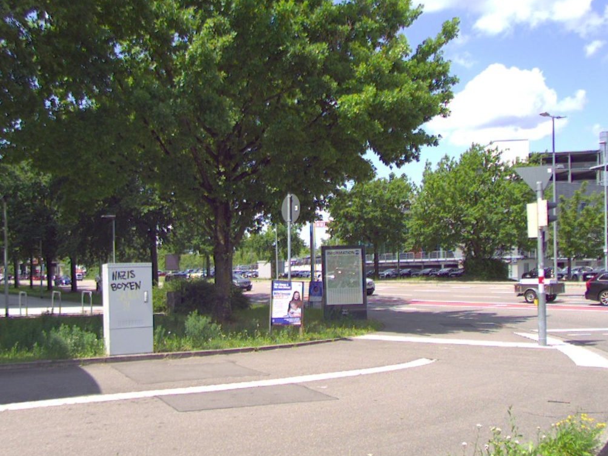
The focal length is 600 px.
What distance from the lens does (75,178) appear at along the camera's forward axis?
16244mm

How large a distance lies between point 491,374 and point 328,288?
11046mm

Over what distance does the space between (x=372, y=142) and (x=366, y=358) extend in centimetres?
1040

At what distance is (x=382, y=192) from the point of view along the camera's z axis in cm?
6512

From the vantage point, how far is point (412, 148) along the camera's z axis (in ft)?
61.4

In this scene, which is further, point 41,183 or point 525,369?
point 41,183

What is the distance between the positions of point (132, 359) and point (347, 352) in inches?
150

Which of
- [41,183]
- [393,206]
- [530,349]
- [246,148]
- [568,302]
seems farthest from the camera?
[393,206]

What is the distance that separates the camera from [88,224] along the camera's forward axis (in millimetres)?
36564

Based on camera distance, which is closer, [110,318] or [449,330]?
[110,318]

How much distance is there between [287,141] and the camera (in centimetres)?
1634

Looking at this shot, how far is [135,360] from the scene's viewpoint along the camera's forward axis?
357 inches

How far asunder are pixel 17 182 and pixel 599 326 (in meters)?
45.9

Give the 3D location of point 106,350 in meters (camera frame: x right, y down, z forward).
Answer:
(-3.14, 1.88, 9.14)

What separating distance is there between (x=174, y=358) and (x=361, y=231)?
61538 millimetres

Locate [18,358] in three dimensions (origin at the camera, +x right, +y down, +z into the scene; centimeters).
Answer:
(-442, 194, 870)

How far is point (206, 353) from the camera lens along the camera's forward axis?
392 inches

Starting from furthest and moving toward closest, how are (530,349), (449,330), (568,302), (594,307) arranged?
(568,302), (594,307), (449,330), (530,349)

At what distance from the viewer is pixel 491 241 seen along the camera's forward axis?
196ft

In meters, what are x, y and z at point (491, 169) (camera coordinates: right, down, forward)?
(16.73, -5.02, 58.90)

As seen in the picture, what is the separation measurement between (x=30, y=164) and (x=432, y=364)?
11.3 meters

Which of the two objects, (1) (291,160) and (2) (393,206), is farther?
(2) (393,206)

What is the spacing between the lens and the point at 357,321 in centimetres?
1743
